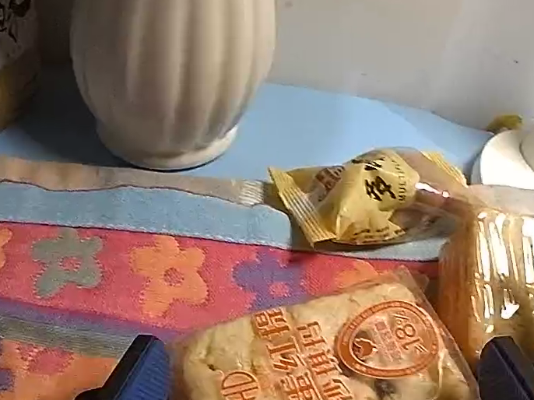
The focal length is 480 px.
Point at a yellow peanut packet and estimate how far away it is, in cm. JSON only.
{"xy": [381, 197], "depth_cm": 18.6}
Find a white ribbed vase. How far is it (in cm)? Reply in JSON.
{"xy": [173, 15], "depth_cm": 15.8}
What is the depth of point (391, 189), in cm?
18.7
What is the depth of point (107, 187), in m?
0.194
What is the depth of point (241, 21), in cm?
17.4
